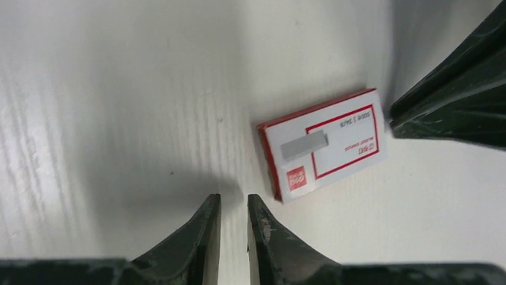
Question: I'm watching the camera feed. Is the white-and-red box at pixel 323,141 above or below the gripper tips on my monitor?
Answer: above

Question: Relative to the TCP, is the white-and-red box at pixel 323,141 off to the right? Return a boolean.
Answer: true

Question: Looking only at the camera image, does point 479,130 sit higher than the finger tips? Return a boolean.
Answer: true

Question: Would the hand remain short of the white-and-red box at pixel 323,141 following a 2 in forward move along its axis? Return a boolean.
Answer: false

